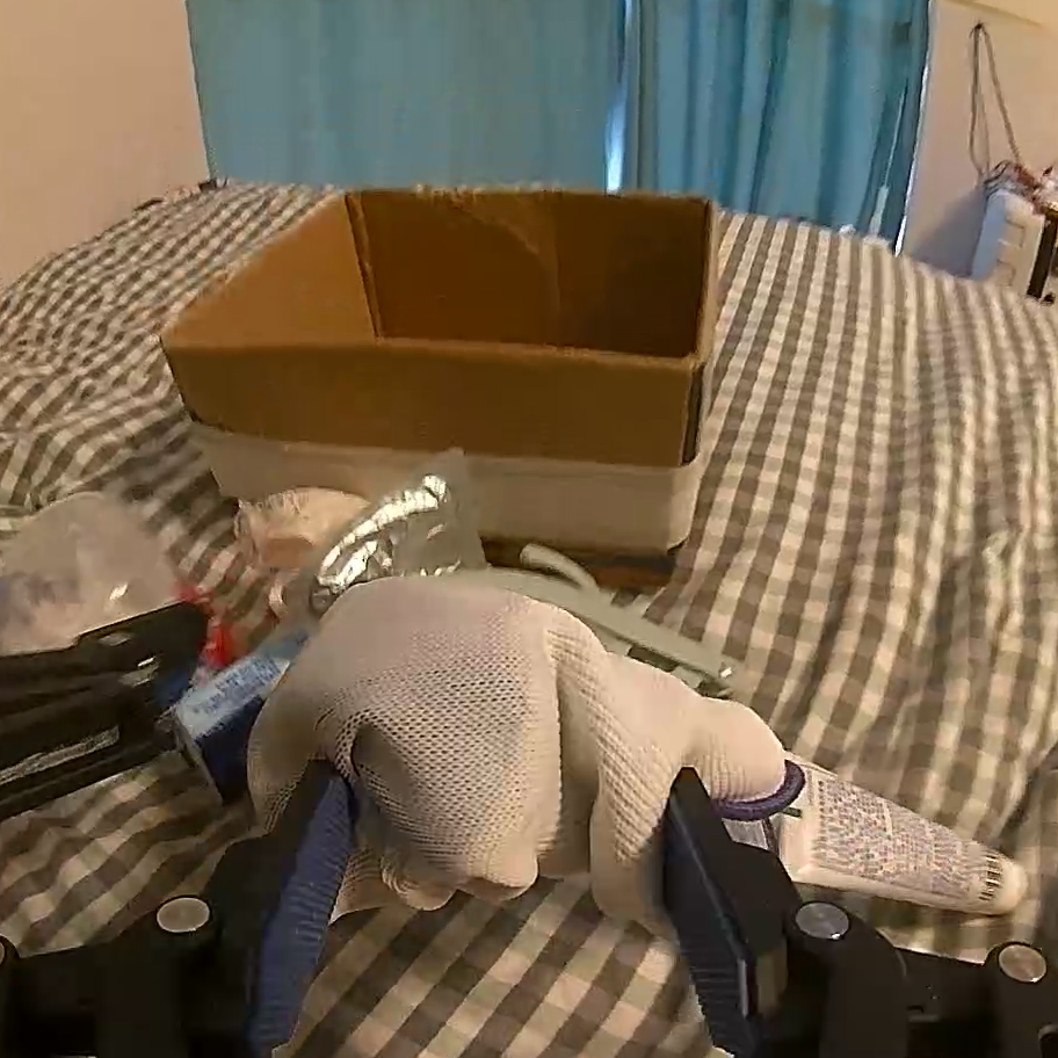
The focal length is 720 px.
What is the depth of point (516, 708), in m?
0.106
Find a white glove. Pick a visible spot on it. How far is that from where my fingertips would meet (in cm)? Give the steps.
Where the fingertips would meet: at (509, 790), depth ≈ 12.9 cm
White glove: at (506, 749), depth ≈ 10.4 cm
Forward = object depth - fingertip depth = 10.4 - 12.9 = -2.5 cm
Right of the fingertips ≈ -0.1 cm
Down from the fingertips ≈ -1.3 cm
Straight-line distance = sqrt(forward^2 + right^2 + down^2) = sqrt((-2.5)^2 + (-0.1)^2 + (-1.3)^2) = 2.8 cm
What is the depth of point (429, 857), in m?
0.106
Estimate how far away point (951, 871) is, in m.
0.161
